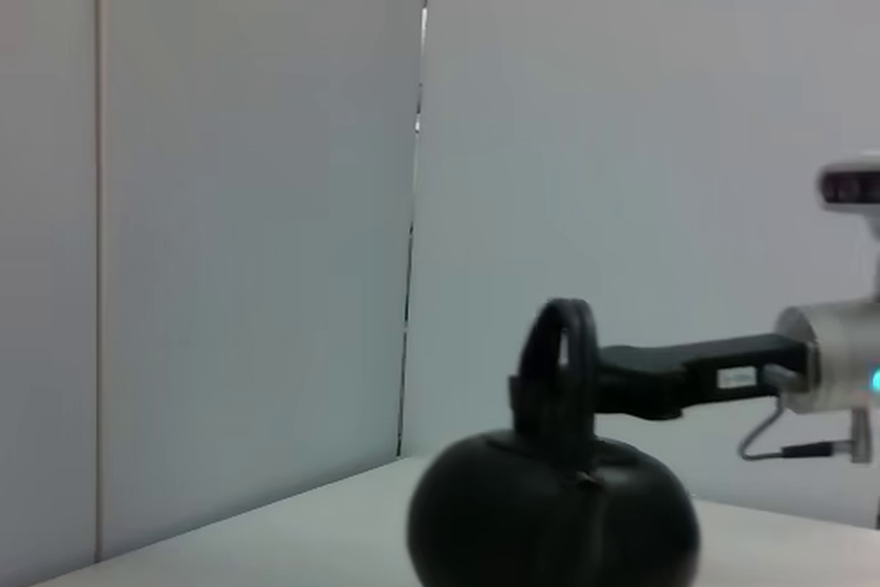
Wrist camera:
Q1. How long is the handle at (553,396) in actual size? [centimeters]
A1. 6.2

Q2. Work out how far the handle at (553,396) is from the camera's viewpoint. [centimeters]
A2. 42.1

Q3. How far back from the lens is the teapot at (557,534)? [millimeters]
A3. 399

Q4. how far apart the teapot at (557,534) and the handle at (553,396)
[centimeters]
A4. 5.7

